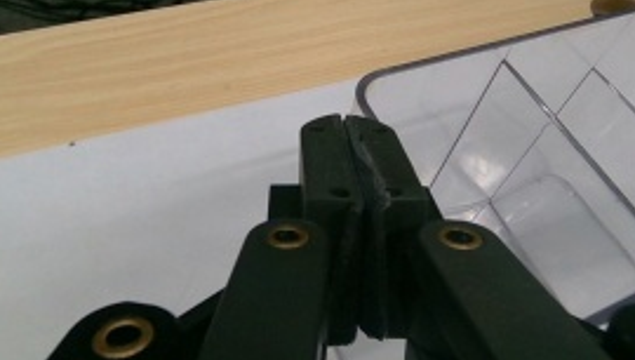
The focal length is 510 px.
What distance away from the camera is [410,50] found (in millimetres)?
291

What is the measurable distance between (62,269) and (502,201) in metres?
0.18

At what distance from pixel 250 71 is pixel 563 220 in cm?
16.7

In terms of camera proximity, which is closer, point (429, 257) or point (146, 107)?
point (429, 257)

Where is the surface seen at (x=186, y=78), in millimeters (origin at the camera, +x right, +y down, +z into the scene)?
(-68, -53, 261)

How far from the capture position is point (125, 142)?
212 millimetres

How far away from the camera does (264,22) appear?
290mm

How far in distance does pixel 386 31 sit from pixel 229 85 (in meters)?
0.10

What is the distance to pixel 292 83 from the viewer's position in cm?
26.8

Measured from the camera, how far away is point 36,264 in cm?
18.1

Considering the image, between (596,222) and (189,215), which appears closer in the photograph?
(189,215)

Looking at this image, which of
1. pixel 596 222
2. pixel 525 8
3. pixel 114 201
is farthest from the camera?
pixel 525 8

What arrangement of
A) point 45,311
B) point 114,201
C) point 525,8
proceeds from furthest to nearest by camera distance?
point 525,8
point 114,201
point 45,311

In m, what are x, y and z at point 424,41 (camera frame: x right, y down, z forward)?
(0.063, -0.082, 0.297)

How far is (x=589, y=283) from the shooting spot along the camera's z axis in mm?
208

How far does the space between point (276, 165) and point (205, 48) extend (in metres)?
0.10

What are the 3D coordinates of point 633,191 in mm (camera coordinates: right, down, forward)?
(143, 5, 233)

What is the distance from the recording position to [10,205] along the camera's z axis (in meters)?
0.19

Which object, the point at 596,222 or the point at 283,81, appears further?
the point at 283,81

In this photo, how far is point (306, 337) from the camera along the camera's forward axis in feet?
0.19

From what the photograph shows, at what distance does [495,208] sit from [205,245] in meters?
0.12

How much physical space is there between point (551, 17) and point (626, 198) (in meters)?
0.15

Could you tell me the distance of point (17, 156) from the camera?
20.2 cm
